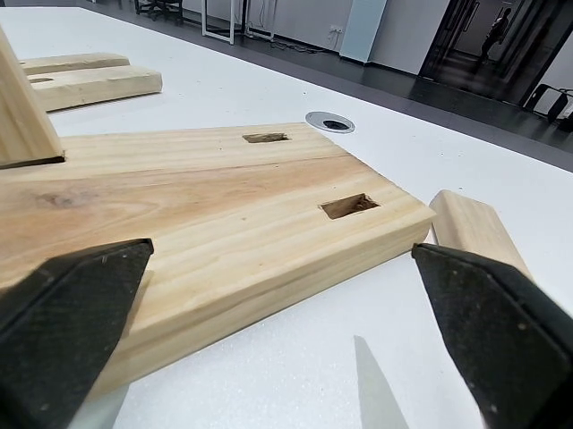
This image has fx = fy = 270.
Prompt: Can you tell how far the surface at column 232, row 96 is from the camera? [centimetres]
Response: about 31.6 centimeters

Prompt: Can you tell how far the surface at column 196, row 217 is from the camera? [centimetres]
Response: about 12.5 centimeters

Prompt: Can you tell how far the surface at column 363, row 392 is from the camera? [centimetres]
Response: about 10.3 centimeters

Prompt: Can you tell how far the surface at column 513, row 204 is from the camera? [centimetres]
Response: about 23.7 centimeters

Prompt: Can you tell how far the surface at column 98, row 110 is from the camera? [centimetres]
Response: about 23.0 centimeters

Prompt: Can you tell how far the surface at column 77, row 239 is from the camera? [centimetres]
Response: about 10.4 centimeters

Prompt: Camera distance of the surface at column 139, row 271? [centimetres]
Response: about 8.9 centimeters

